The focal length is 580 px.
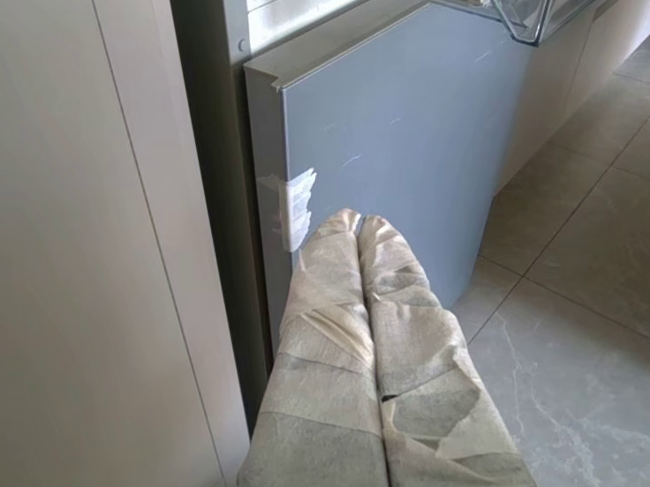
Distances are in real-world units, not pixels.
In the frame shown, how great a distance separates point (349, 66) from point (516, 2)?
0.588 ft

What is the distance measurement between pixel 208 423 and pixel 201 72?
50.2cm

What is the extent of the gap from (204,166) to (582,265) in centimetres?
113.0

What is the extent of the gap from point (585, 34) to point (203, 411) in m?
1.312

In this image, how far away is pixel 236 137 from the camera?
0.566 metres

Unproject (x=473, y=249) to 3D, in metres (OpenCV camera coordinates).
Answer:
(0.306, 0.012, 1.229)

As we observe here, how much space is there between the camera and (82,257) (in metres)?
0.497

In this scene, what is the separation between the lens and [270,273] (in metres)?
0.680

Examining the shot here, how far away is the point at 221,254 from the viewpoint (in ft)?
2.327

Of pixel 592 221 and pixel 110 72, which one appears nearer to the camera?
pixel 110 72

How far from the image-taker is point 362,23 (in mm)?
590

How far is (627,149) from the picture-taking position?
1.797 meters

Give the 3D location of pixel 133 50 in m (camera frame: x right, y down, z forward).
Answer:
(-0.152, -0.151, 0.453)

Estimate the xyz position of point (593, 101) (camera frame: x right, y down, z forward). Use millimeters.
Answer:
(897, -477, 2002)

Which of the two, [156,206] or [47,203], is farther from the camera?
[156,206]

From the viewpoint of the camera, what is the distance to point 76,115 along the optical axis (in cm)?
43.3

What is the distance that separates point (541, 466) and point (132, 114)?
3.167ft

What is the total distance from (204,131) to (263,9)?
130 mm

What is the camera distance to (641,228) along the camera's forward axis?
1547mm

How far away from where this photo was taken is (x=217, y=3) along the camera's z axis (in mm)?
485

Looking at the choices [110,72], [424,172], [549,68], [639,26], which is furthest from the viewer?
[639,26]

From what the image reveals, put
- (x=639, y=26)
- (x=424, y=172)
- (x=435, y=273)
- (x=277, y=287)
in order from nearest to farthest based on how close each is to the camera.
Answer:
(x=277, y=287) < (x=424, y=172) < (x=435, y=273) < (x=639, y=26)
